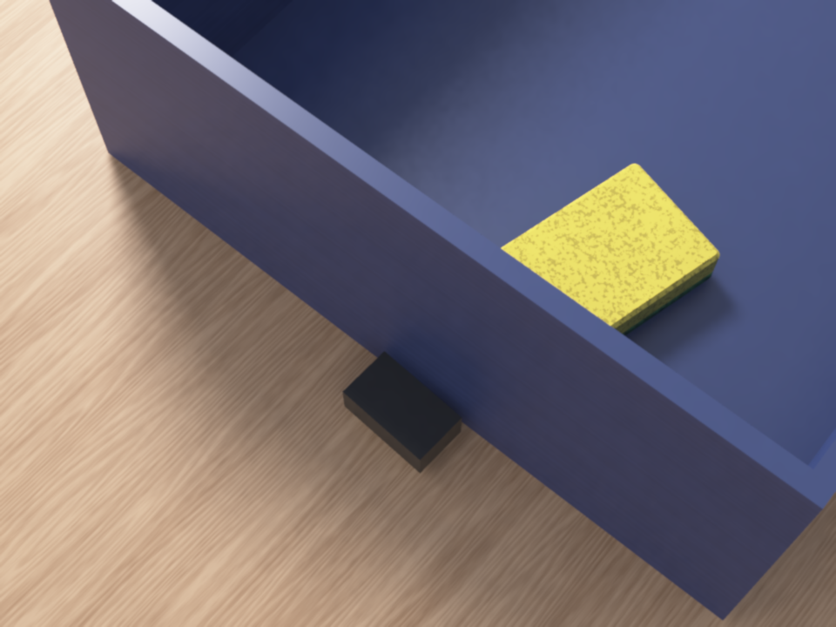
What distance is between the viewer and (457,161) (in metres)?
0.720

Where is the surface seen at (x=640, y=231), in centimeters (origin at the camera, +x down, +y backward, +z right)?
(-4.1, -67.4, 11.2)

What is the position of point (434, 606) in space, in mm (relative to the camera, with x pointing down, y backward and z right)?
(136, -619, 7)

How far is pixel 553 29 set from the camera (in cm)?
75.9

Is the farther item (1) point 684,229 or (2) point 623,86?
(2) point 623,86

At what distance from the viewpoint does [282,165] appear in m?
0.567

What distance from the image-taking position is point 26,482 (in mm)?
646

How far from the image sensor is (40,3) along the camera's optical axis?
771mm

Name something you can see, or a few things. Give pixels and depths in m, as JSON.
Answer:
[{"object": "sponge", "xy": [619, 251], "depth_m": 0.669}]

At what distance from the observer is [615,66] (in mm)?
747

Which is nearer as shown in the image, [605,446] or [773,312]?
[605,446]

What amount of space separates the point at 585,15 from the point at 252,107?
0.288 meters

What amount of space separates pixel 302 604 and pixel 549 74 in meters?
0.322

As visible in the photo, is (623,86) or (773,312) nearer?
(773,312)

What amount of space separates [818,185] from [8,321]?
430 millimetres

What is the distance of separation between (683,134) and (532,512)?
23.0 cm

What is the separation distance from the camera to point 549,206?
2.323 feet

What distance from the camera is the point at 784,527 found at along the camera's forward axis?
49.5cm
